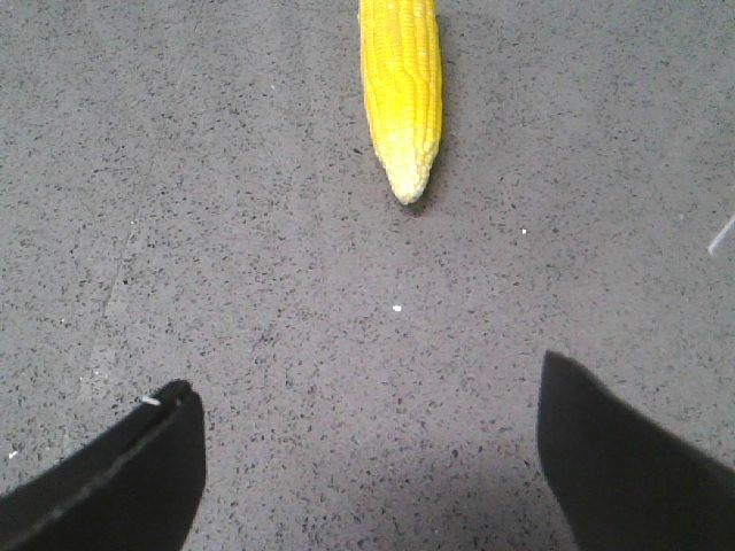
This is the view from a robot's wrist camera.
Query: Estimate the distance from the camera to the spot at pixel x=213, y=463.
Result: ~249 mm
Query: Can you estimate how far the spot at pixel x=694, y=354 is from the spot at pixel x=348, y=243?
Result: ~182 mm
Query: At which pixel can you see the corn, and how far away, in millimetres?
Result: x=402, y=93, 320 mm
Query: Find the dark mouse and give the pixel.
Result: no dark mouse in this image
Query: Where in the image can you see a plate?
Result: not in view
